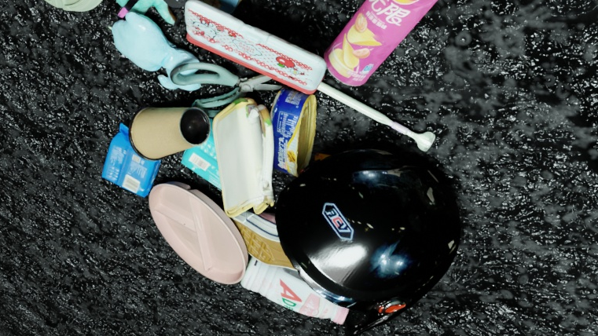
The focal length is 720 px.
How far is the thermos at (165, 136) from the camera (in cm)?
116.1
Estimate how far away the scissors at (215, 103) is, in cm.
109.1
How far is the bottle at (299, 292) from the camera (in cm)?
131.5
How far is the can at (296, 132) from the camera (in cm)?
108.3
